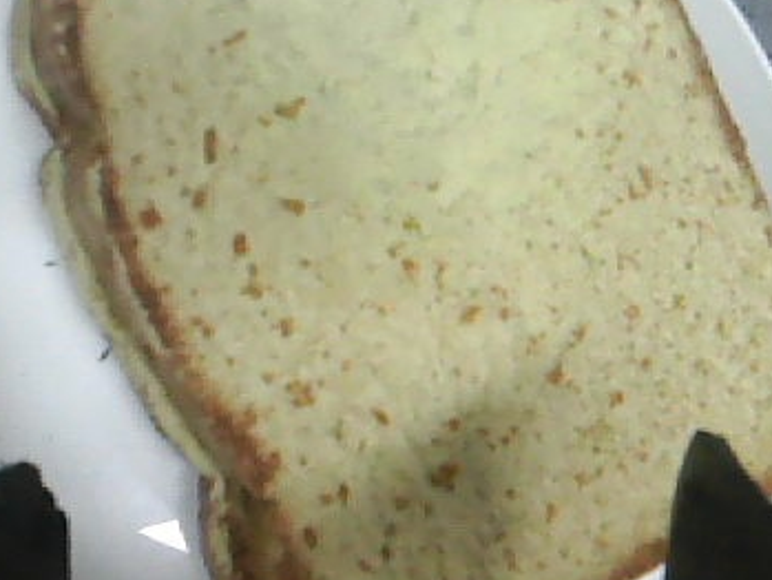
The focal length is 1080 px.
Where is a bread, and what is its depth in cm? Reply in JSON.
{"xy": [428, 246], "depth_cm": 16.7}
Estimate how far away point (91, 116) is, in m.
0.153
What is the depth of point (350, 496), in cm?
15.7
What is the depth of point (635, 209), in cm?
18.3
